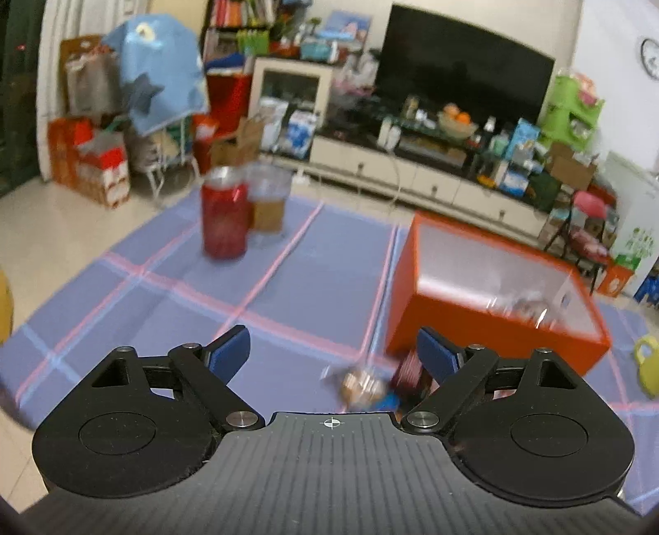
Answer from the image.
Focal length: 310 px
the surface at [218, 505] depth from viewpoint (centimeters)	3.5
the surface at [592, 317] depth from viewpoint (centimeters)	30.8
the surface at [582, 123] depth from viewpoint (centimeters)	137.0
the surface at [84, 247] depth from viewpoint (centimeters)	94.9
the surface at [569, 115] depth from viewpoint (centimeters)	137.2
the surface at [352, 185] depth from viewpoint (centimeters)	169.0
